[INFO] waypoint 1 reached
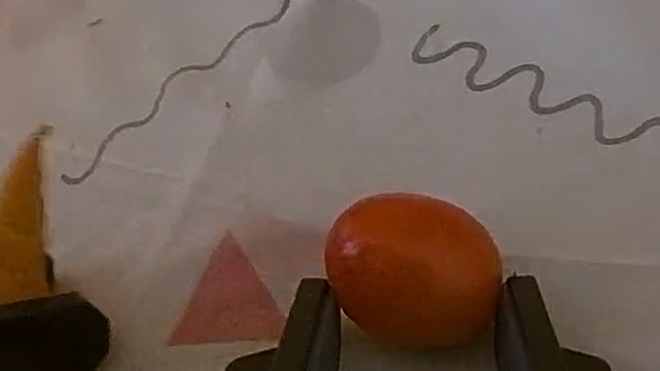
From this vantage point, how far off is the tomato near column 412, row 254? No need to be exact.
11 cm

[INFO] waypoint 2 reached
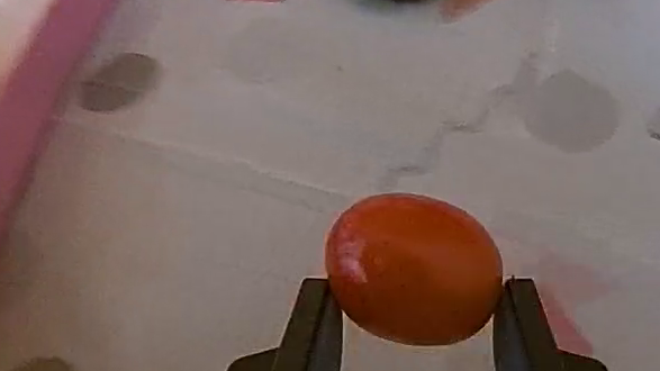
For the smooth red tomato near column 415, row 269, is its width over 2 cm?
yep

